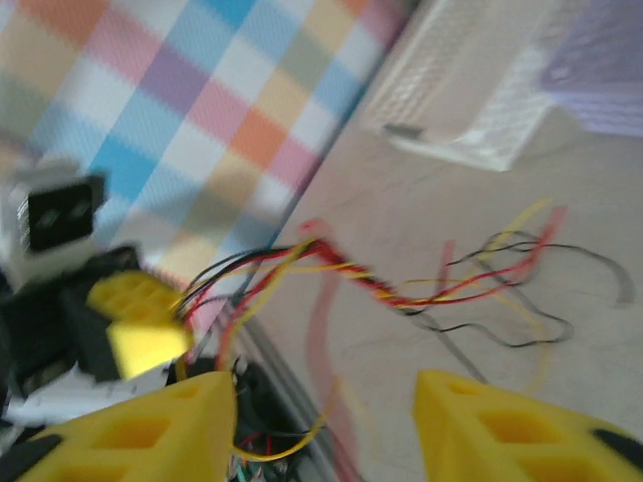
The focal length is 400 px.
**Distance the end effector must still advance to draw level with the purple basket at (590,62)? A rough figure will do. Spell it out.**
thirty-one centimetres

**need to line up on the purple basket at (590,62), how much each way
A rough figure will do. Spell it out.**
twenty-four centimetres to the right, six centimetres up

